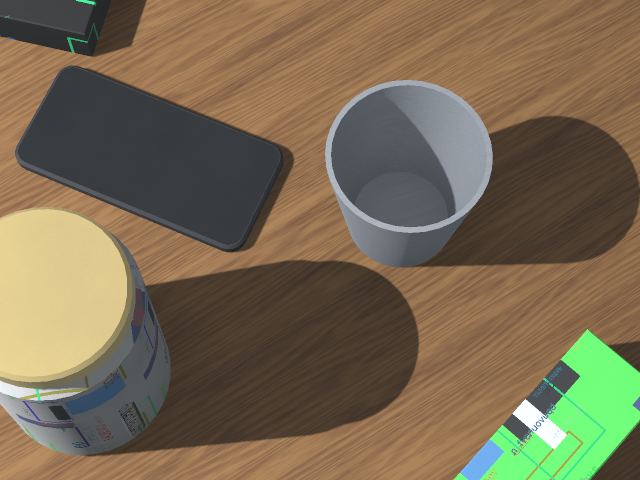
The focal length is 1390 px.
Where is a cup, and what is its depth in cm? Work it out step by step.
Location: (407, 168)
Opposite edges: (350, 233), (455, 94)
Span in pixels = √((455 - 350)² + (233 - 94)²) = 174 px
Actual span ≈ 9.2 cm
Distance = focal length × actual span / span in pixels = 1390 × 9.2 / 174 = 73.5 cm
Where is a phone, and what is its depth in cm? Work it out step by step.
Location: (150, 158)
Opposite edges: (37, 110), (263, 203)
Span in pixels = √((263 - 37)² + (203 - 110)²) = 244 px
Actual span ≈ 14.3 cm
Distance = focal length × actual span / span in pixels = 1390 × 14.3 / 244 = 81.5 cm
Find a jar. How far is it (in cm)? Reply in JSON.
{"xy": [76, 334], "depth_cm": 61.1}
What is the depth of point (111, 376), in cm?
62.9
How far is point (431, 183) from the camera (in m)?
0.786
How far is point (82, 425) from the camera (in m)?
0.672
